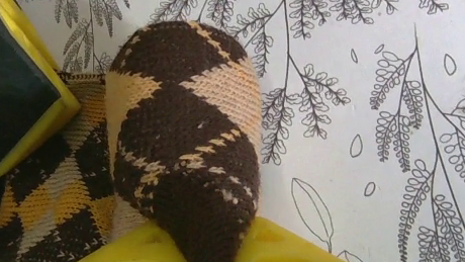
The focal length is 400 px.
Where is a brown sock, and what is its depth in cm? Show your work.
Position in the image: (180, 128)
Edges: (113, 180), (259, 180)
Span in the image = 259 − 113 = 146 px
Physical span ≈ 3.2 cm
Depth = focal length × physical span ÷ span in the image = 400 × 3.2 ÷ 146 = 8.8 cm
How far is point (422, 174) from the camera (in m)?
0.11
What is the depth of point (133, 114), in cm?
8.7
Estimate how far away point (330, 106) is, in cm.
12.6
